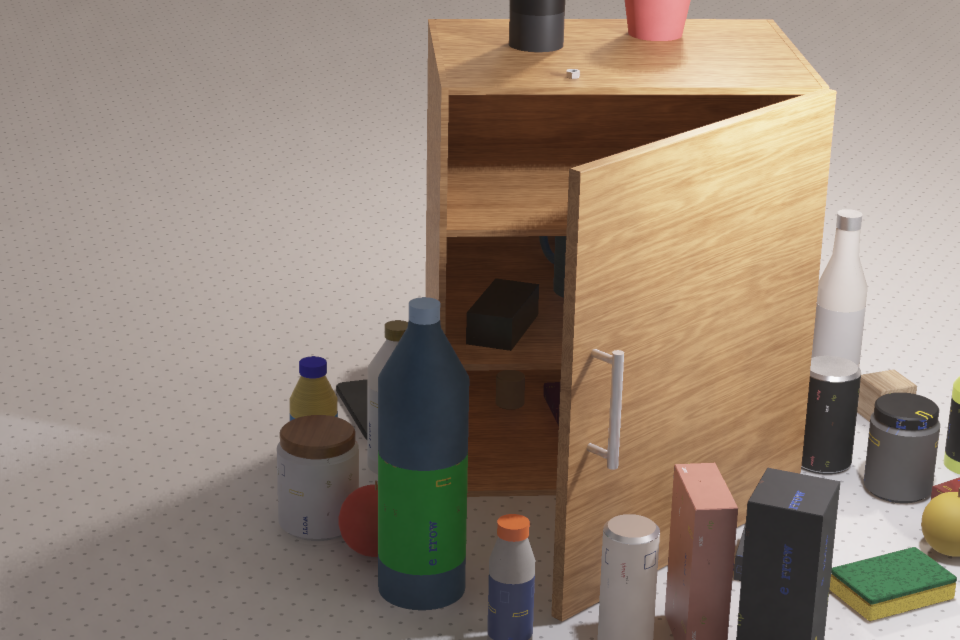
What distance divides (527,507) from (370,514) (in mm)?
219

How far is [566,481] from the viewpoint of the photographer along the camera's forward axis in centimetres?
186.8

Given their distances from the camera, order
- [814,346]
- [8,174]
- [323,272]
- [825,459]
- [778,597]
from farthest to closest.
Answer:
1. [8,174]
2. [323,272]
3. [814,346]
4. [825,459]
5. [778,597]

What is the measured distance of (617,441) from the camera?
1.845m

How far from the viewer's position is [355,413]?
7.670 feet

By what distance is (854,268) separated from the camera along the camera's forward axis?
93.29 inches

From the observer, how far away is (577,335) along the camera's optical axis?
5.945 ft

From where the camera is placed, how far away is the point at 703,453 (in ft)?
6.631

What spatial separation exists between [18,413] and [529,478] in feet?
2.049

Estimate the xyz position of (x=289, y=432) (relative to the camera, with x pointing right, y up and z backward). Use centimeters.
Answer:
(-19.9, -11.8, -205.5)

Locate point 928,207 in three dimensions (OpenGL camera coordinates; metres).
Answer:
(0.703, 0.176, -3.082)

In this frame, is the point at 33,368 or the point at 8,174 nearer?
the point at 33,368

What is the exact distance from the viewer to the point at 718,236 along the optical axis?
6.324 ft

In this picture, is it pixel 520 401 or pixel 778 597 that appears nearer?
pixel 778 597

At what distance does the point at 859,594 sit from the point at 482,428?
539 millimetres

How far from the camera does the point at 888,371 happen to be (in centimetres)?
237.9

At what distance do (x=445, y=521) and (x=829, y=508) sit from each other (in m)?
0.376
